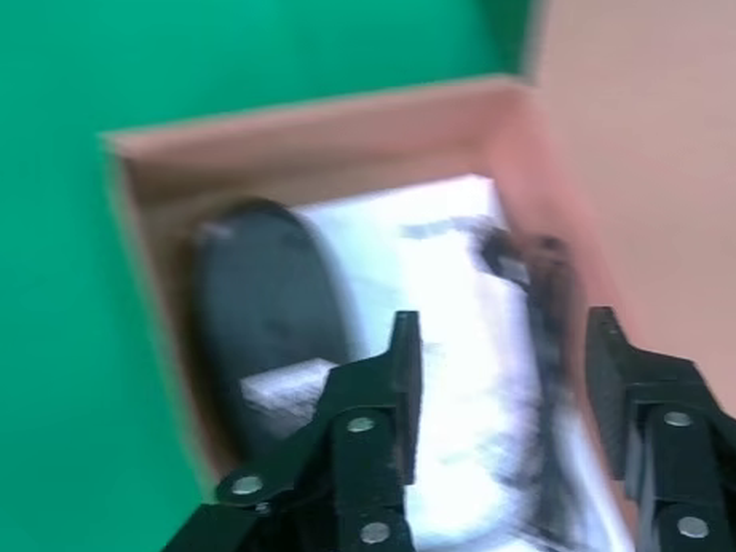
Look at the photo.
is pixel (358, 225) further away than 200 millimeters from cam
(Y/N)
Y.
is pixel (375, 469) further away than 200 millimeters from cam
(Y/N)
N.
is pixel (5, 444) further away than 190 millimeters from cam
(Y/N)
Y.
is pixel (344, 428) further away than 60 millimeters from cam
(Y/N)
Y.
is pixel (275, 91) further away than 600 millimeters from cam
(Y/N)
N.
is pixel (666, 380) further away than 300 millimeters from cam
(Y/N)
N.
